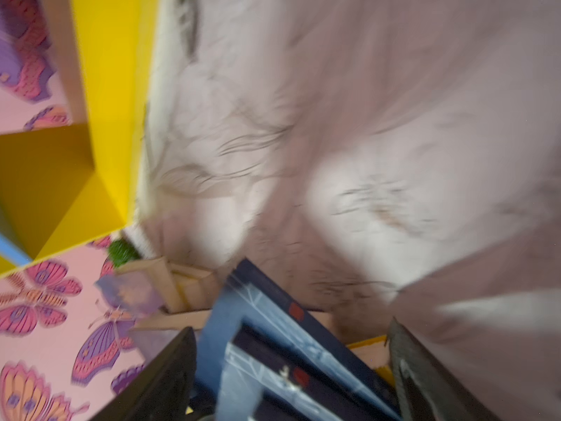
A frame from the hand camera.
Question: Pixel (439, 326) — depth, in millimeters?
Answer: 89 mm

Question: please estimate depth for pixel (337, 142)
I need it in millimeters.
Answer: 92 mm

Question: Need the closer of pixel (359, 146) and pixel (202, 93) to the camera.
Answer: pixel (359, 146)

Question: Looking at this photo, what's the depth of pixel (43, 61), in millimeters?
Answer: 452 mm

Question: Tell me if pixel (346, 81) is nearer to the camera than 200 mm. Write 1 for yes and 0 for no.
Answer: 1

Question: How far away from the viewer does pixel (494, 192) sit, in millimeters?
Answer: 63 mm

